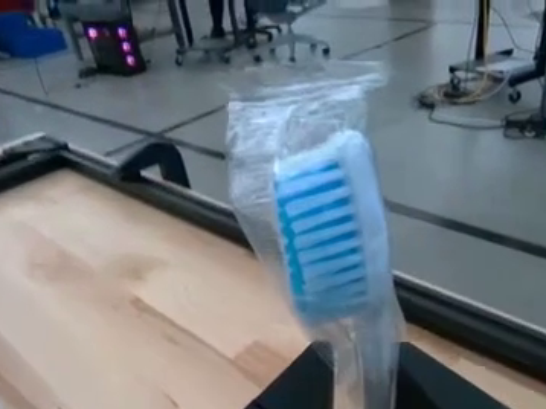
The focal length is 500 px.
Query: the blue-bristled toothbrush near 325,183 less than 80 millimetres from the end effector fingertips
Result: yes
